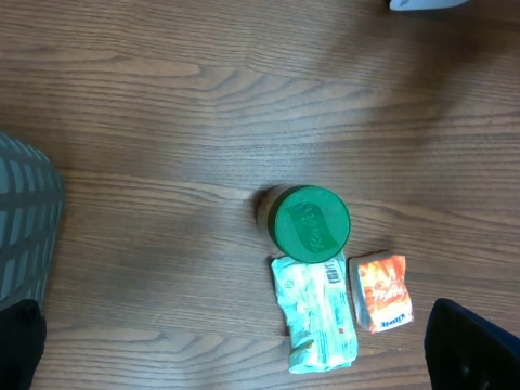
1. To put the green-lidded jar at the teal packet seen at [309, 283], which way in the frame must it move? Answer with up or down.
down
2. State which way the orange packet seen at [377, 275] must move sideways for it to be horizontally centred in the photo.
left
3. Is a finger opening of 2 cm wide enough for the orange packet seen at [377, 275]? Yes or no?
no
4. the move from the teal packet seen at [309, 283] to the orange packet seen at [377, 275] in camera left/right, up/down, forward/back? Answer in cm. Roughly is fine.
right by 7, then up by 1, then forward by 0
